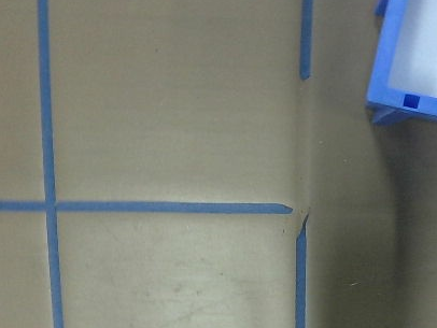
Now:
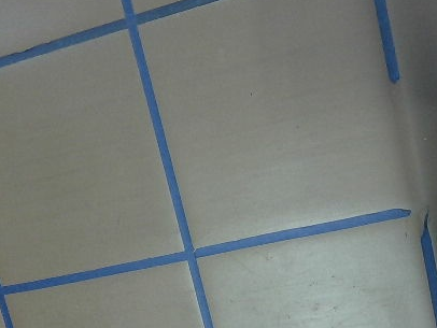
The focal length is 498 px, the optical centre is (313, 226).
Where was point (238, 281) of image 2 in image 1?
[99, 245]
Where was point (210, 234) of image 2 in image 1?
[78, 189]
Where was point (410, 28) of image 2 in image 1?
[329, 32]
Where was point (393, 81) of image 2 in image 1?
[302, 78]
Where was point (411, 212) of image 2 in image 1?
[293, 210]
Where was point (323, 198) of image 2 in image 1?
[209, 178]
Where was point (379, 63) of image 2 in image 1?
[292, 58]
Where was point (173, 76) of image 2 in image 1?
[73, 12]
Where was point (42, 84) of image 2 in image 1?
out of view
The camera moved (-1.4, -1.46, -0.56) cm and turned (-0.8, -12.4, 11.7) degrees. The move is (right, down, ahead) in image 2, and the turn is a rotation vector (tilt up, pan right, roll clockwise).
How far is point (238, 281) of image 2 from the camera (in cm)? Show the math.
Match in image 1: (99, 245)
Lens distortion: small
Corrected for the turn = (99, 245) rotated by (0.8, 12.4, -11.7) degrees = (224, 267)
Parallax in x = 224 - 238 = -14 px
Pixels from centre = 224 - 313 = -89 px
Depth = (focal length × move right - pixels from centre × move ahead) / parallax = (498 × (-1.4) - (-89) × (-0.56)) / (-14) = (-697.2 - 49.84) / (-14) = -747.04 / (-14) = 53.4 cm
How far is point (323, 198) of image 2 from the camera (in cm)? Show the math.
Match in image 1: (209, 178)
Lens distortion: small
Corrected for the turn = (209, 178) rotated by (0.8, 12.4, -11.7) degrees = (309, 183)
Parallax in y = 183 - 198 = -15 px
Pixels from centre = 183 - 226 = -43 px
Depth = (focal length × move down - pixels from centre × move ahead) / parallax = (498 × (-1.46) - (-43) × (-0.56)) / (-15) = (-727.08 - 24.08) / (-15) = -751.16 / (-15) = 50.1 cm
